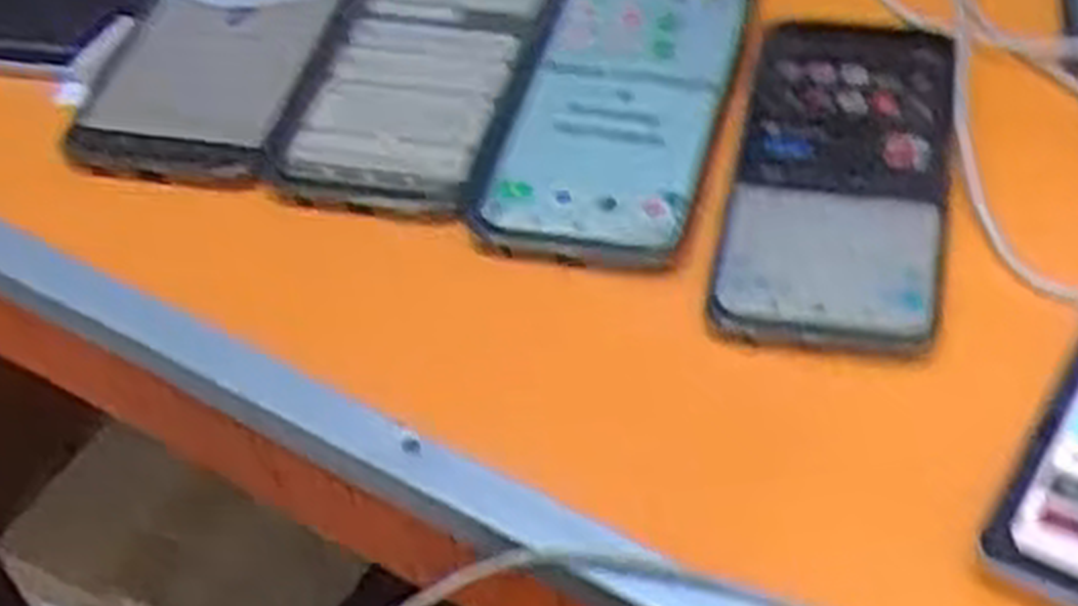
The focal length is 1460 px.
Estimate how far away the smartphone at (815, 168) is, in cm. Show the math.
Opposite edges: (830, 23), (830, 350)
Actual span across the view ≈ 12.0 cm
Apparent span = 350 - 23 = 327 px
Depth = focal length · actual span / apparent span = 1460 · 12.0 / 327 = 53.6 cm
